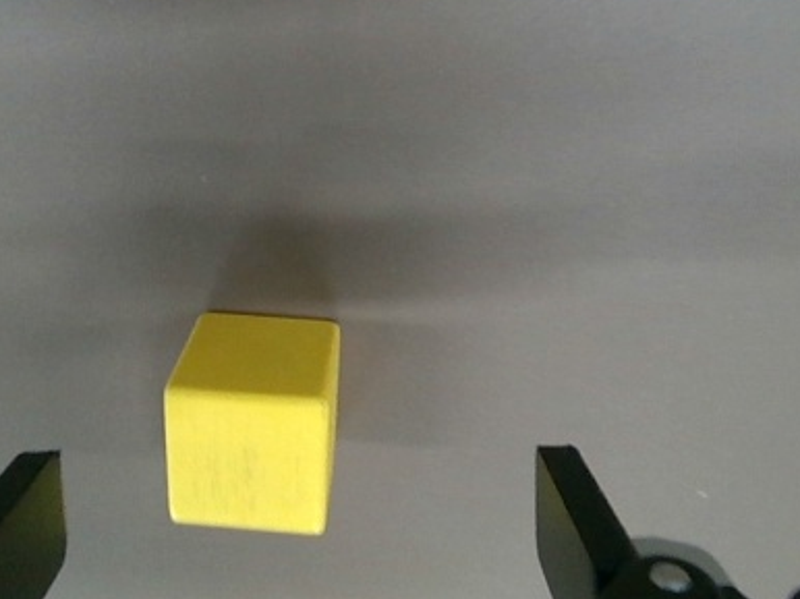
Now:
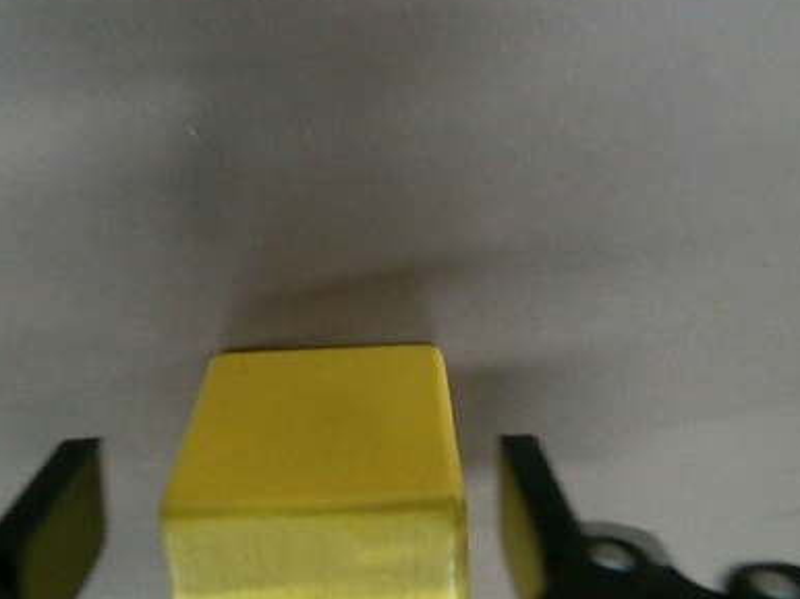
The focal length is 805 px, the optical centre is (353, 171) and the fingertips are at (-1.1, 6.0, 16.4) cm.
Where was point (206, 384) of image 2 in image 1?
[195, 327]
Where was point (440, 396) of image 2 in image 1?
[333, 353]
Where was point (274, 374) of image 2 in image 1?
[236, 326]
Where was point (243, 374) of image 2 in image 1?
[218, 324]
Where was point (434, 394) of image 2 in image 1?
[330, 347]
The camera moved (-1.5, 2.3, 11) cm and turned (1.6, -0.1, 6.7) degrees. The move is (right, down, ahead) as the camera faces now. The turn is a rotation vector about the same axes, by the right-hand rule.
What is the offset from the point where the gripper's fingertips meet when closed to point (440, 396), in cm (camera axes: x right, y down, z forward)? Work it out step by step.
Match in image 1: (333, 353)
Lens distortion: small
Corrected for the turn = (333, 353) rotated by (-1.6, 0.1, -6.7) degrees = (357, 378)
Shift in x = 357 - 440 = -83 px
Pixels from centre = 357 - 353 = 4 px
Depth = (focal length × move right - pixels from centre × move ahead) / shift = (805 × (-1.5) - 4 × 11) / (-83) = (-1207.5 - 44) / (-83) = -1251.5 / (-83) = 15.1 cm
Right of the camera = (x - centre x) × depth / focal length = (440 - 353) × 15.1 / 805 = 1.6 cm
Down from the camera = (y - centre y) × depth / focal length = (396 - 171) × 15.1 / 805 = 4.2 cm
Offset = (right, down, depth) - fingertips = (1.6, 4.2, 15.1) - (-1.1, 6.0, 16.4) = (2.7, -1.8, -1.3) cm
Between the fingers? no
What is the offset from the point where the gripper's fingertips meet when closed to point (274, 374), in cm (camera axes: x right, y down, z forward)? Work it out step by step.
Match in image 1: (236, 326)
Lens distortion: small, but the parallax is too slight for a reliable depth
Depth ≈ 16.0 cm
Right of the camera = (x - centre x) × depth / focal length = (274 - 353) × 16.0 / 805 = -1.6 cm
Down from the camera = (y - centre y) × depth / focal length = (374 - 171) × 16.0 / 805 = 4.0 cm
Offset = (right, down, depth) - fingertips = (-1.6, 4.0, 16.0) - (-1.1, 6.0, 16.4) = (-0.5, -2.0, -0.4) cm
Between the fingers? no
